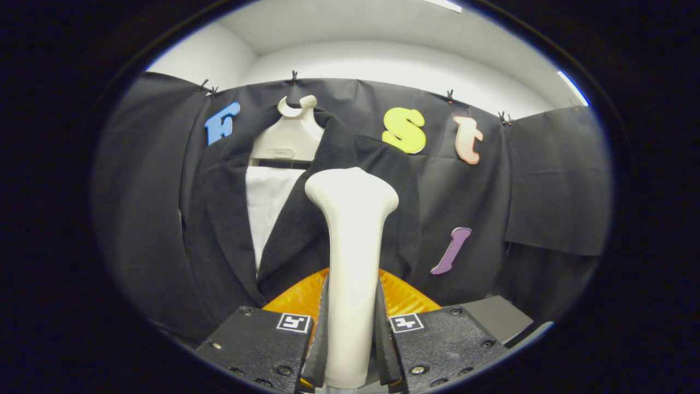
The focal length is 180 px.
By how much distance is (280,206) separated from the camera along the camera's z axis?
218 millimetres

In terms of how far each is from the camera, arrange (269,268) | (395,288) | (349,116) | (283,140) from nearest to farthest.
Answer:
1. (395,288)
2. (269,268)
3. (283,140)
4. (349,116)

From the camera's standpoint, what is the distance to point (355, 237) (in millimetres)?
121

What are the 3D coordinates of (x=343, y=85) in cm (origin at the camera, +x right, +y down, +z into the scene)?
(-5.2, -63.4, 65.6)

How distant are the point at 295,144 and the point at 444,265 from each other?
2.803ft

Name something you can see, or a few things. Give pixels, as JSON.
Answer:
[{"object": "black cloth wall", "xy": [546, 180]}]

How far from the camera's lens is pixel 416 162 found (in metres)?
0.690

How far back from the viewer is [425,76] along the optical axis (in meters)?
0.648

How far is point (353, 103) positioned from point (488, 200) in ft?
2.714

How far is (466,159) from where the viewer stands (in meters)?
0.676

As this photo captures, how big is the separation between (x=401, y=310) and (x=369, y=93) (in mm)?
862

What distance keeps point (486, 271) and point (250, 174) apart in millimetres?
1110

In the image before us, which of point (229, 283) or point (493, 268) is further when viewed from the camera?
point (493, 268)

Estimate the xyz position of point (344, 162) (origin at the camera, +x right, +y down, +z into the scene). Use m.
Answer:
(-0.012, -0.061, 0.226)

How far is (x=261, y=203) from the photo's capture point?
219 mm

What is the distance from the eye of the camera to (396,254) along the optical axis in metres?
0.227

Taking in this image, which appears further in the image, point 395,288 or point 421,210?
point 421,210

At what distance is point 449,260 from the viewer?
0.749 m
